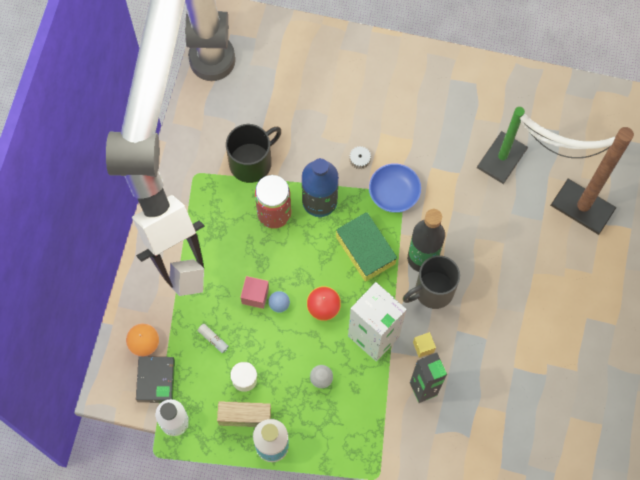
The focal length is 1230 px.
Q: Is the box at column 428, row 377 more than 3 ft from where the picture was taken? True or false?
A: true
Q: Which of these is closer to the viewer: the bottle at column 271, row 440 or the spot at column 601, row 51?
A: the bottle at column 271, row 440
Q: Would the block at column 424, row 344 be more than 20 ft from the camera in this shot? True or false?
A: false
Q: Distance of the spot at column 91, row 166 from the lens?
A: 8.9 ft
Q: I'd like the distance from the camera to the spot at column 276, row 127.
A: 7.8 ft
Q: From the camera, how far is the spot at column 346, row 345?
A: 7.6 ft
